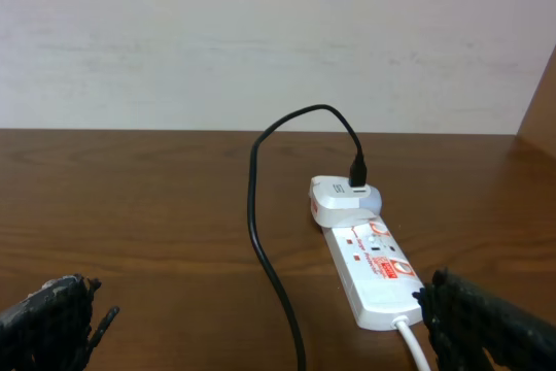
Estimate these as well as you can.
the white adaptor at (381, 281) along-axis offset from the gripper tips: 6.0 inches
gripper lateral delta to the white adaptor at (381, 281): 4.3 inches to the right
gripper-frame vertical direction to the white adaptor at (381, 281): down
